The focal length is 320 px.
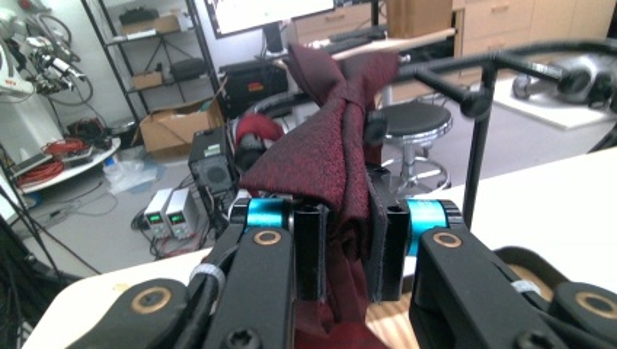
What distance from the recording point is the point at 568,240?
0.938ft

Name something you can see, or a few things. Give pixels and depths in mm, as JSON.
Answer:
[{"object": "cloth", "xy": [331, 149], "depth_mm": 91}]

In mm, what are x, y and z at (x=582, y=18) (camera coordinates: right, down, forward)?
(2179, -1229, 2484)

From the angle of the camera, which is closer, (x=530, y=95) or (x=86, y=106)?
(x=530, y=95)

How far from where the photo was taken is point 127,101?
2474 millimetres

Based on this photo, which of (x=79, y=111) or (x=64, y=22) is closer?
(x=64, y=22)

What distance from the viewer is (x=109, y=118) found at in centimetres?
269.8

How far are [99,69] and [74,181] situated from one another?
0.96 m

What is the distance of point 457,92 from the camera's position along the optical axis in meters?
0.14

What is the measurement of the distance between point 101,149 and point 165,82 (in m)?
0.70

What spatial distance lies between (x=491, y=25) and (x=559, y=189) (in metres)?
2.59

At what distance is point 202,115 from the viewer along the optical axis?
2.14m

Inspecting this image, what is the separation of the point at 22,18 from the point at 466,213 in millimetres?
3107

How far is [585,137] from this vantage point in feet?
5.35

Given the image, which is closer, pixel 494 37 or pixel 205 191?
pixel 205 191

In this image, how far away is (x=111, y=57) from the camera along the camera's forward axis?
2282 millimetres

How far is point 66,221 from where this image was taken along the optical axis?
1.77 meters

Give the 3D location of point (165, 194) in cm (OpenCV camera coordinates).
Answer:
(-69.6, 10.2, 153.4)
